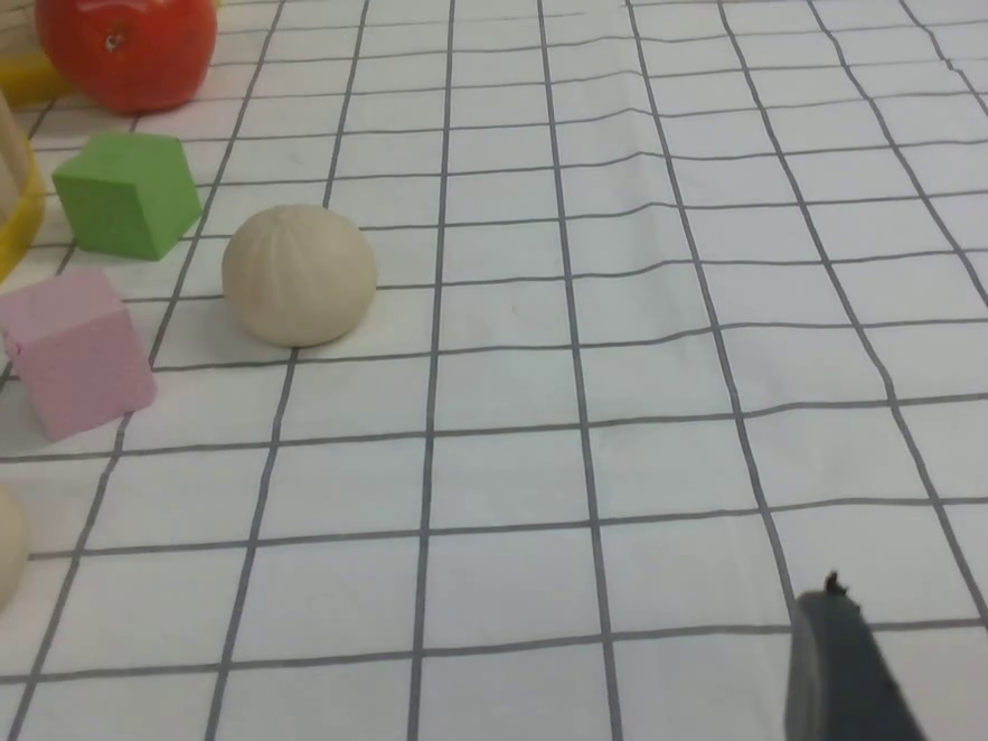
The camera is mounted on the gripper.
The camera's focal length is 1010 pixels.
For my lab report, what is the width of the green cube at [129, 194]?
Around 4.8 centimeters
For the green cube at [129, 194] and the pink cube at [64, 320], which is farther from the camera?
The green cube
